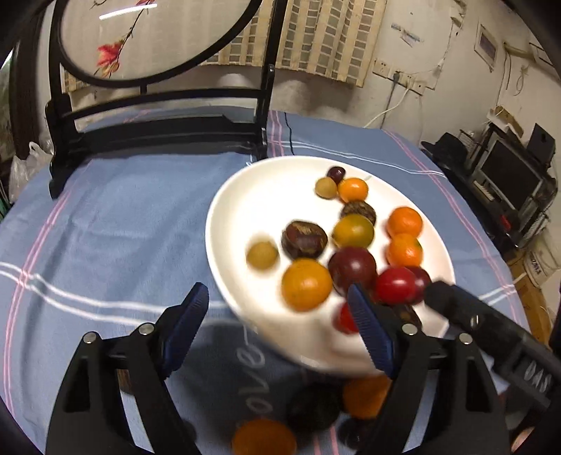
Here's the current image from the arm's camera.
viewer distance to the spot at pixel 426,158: 44cm
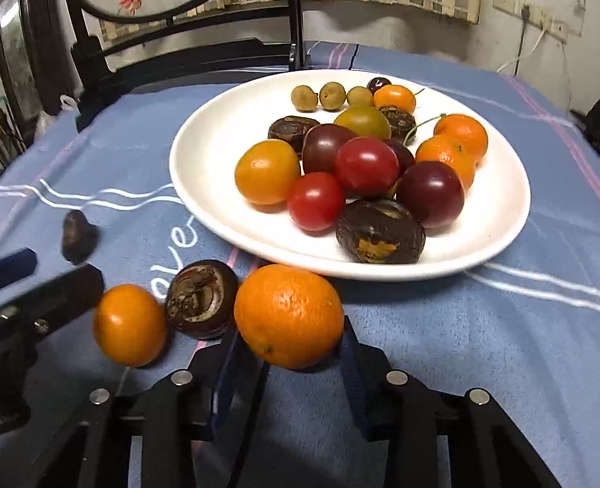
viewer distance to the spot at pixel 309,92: 24cm
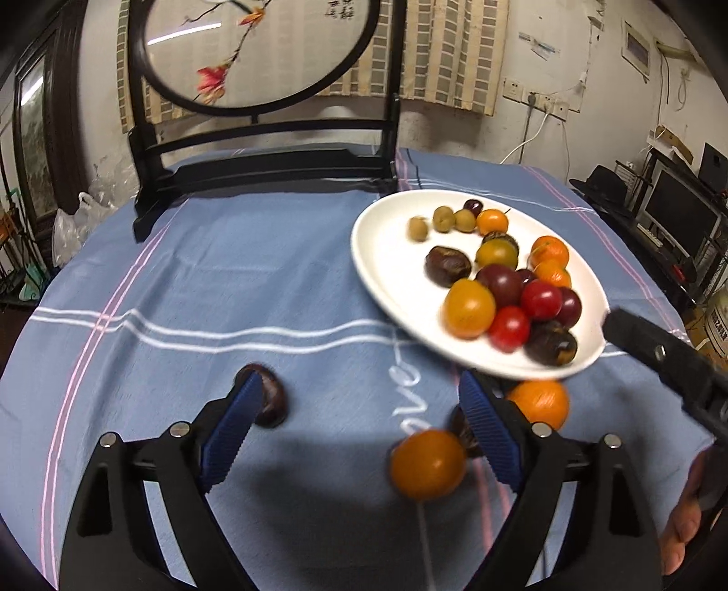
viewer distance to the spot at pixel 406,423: 15cm
